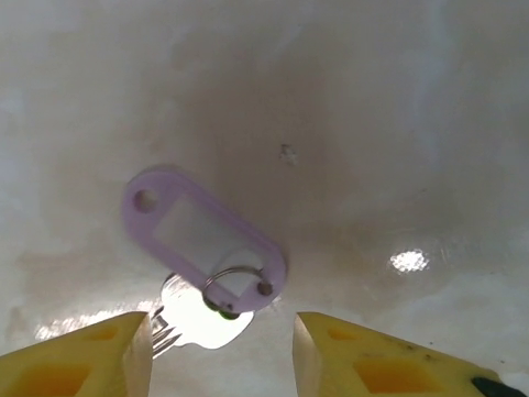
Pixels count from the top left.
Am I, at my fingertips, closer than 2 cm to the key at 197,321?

No

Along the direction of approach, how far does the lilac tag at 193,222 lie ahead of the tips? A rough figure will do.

0.03 m

